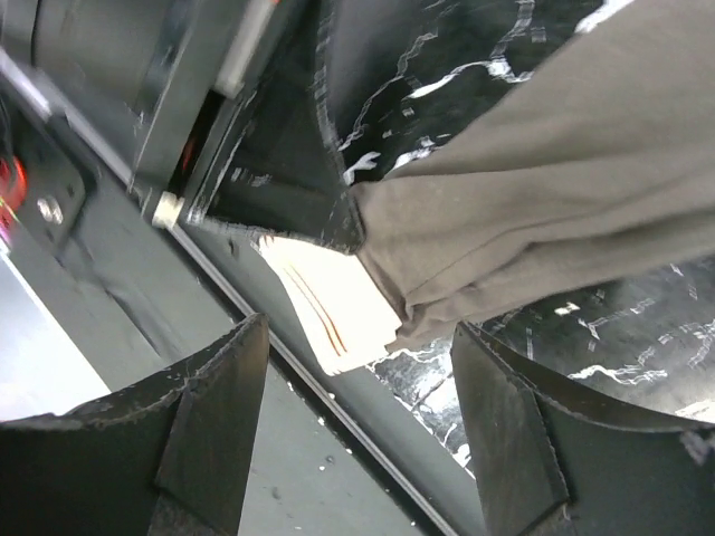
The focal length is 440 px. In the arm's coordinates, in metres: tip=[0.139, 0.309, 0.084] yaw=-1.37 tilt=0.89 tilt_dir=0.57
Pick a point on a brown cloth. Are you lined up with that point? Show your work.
Brown cloth: pixel (579, 184)
Spot straight below the gripper: (411, 306)
Error right in the picture ≈ 0.070 m
Error up in the picture ≈ 0.052 m
Picture right, in the arm's axes = (cos(yaw), sin(yaw)) = (cos(-1.37), sin(-1.37)) = (0.199, -0.980)
Picture up, in the arm's axes = (-sin(yaw), cos(yaw)) = (0.980, 0.199)
Move = error right × picture right + error up × picture up = 0.070 × (0.199, -0.980) + 0.052 × (0.980, 0.199) = (0.065, -0.058) m
New position = tip + move = (0.139, 0.309) + (0.065, -0.058) = (0.204, 0.251) m
Length of the move = √(0.065² + (-0.058)²) = 0.087 m
Lined up (within 0.02 m)? 0.087 ≥ 0.02, so no
